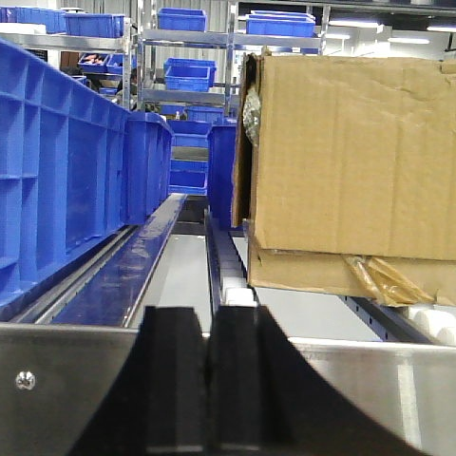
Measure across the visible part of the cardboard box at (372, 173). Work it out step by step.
Actual span: about 18.6 cm
Edges: (370, 296), (374, 59)
Span in pixels = sqrt((374 - 370)^2 + (296 - 59)^2) = 237 px
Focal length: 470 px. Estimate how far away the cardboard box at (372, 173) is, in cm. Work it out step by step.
Depth = focal length * actual span / span in pixels = 470 * 18.6 / 237 = 36.9 cm
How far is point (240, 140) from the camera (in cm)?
39.7
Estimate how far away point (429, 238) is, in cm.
36.7
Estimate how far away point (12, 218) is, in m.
0.304
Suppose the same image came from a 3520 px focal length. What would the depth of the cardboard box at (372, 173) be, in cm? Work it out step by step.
Depth = focal length * actual span / span in pixels = 3520 * 18.6 / 237 = 276.3 cm
